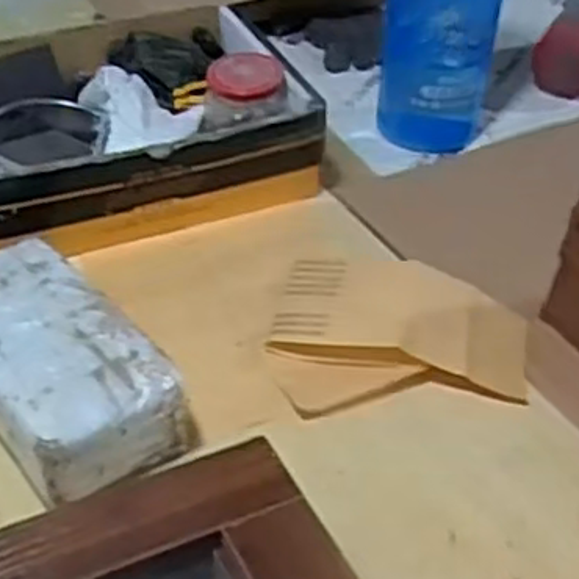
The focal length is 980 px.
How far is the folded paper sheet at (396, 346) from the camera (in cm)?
70.9
